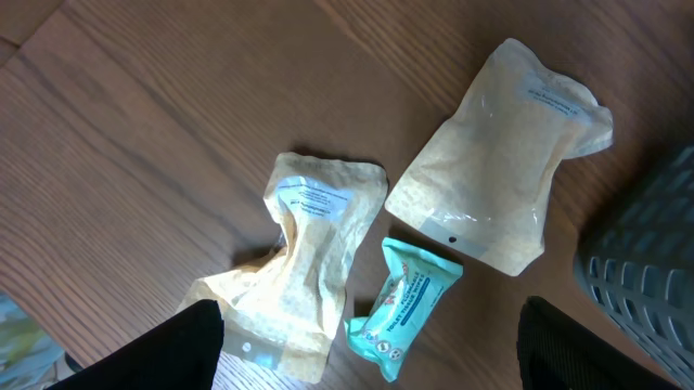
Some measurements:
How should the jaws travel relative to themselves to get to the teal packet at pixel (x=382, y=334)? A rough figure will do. right: 3 cm, then down: 18 cm, then forward: 16 cm
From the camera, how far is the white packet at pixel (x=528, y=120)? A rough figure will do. 32 cm
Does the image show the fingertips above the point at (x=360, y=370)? yes
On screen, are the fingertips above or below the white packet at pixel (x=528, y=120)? below
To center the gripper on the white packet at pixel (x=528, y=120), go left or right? right
